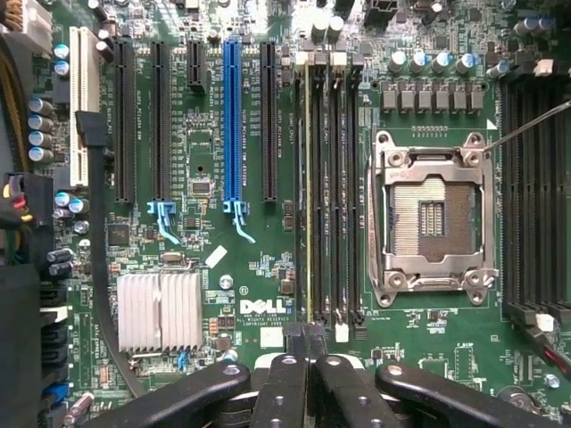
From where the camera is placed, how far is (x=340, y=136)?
202mm

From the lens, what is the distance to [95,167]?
0.605 ft

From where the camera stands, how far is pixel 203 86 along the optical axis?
0.646 ft

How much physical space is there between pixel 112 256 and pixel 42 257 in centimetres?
3.5

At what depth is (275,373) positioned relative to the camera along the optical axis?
101mm

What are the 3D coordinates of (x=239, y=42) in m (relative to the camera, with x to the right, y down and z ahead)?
(-0.026, -0.103, 0.204)

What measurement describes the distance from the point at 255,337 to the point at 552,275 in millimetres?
182

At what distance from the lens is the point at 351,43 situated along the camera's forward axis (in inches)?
8.13

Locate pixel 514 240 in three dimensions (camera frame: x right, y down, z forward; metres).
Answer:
(0.136, 0.013, 0.206)

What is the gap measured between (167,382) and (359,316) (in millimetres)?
117

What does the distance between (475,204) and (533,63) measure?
83mm

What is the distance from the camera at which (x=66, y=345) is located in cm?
19.9

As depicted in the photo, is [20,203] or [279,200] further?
[279,200]

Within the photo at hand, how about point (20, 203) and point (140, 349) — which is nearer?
point (20, 203)

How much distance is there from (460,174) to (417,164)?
0.026 m

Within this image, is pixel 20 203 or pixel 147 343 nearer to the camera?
pixel 20 203

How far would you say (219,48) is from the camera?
8.03 inches

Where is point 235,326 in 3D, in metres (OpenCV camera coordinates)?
(-0.029, 0.063, 0.204)

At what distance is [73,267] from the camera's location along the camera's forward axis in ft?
0.655

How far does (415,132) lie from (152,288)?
17.5 cm

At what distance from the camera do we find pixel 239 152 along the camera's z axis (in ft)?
0.641
